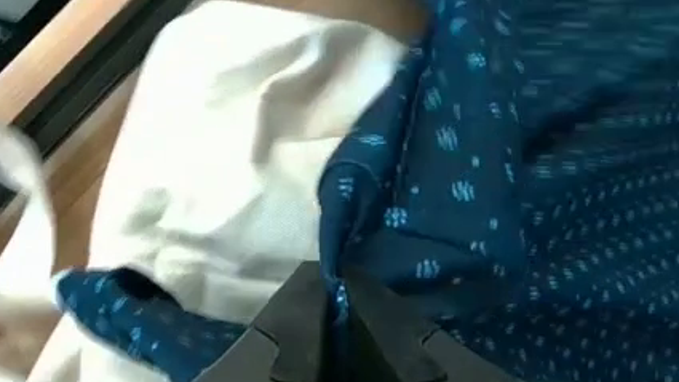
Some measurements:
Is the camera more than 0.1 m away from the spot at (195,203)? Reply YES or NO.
YES

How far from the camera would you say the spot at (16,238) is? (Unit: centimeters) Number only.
21.9

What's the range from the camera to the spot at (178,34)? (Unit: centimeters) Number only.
23.5

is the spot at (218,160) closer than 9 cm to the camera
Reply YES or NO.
NO

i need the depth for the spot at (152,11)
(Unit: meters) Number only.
0.243

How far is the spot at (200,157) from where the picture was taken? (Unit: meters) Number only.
0.221

